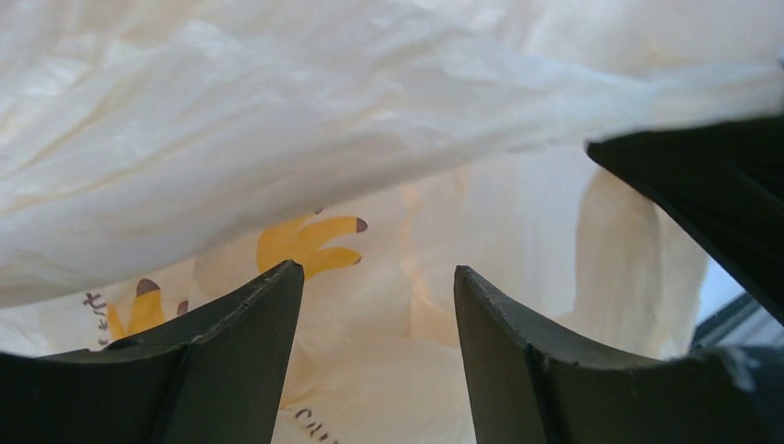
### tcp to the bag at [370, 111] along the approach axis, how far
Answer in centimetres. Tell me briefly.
Something like 14.1 cm.

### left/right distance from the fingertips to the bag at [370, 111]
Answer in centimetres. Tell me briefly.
0.9 cm left or so.

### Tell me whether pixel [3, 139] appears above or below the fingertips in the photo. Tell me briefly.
In the photo, pixel [3, 139] is above the fingertips.

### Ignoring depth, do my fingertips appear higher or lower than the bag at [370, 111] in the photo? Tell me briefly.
In the photo, the fingertips appear lower than the bag at [370, 111].

